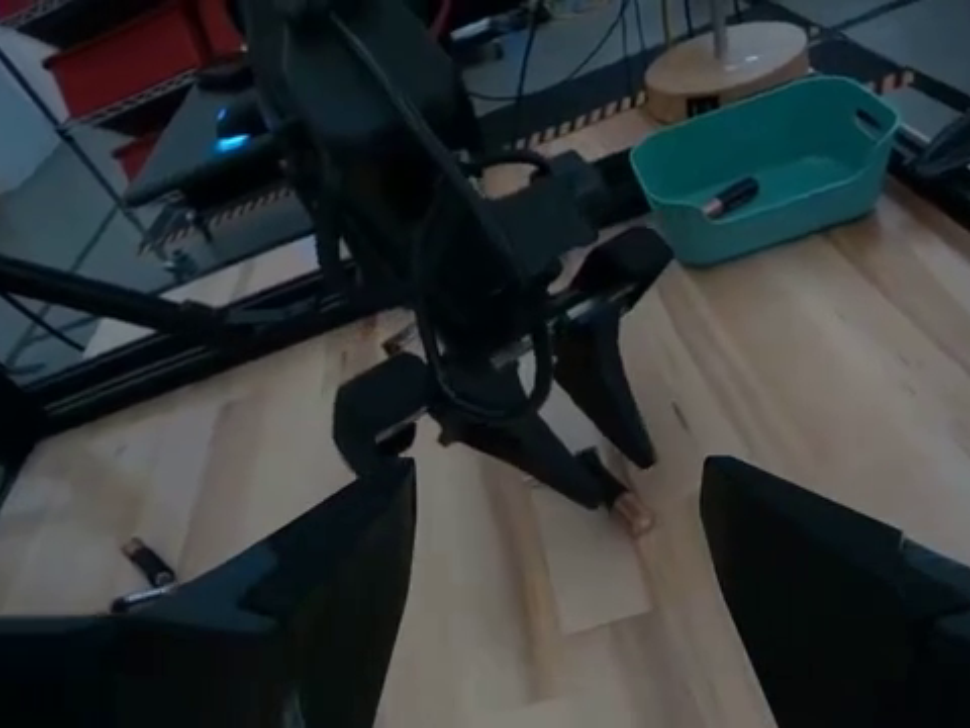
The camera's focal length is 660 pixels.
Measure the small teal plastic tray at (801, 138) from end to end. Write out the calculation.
Actual span: about 15.5 cm
Edge pixels: (656, 209), (898, 123)
Apparent span = sqrt((898 - 656)^2 + (209 - 123)^2) = 257 px
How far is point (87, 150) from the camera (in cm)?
240.9
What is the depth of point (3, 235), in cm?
360.1
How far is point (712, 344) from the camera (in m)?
0.392
